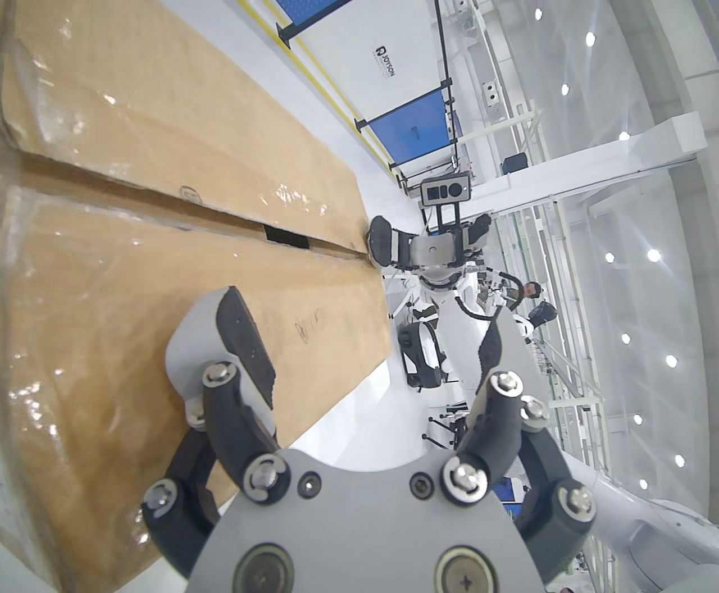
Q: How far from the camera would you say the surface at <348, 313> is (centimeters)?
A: 23.8 cm
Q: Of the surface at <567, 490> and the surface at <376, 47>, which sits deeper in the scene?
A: The surface at <376, 47>
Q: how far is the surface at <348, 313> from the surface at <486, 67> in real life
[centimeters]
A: 688.7 cm
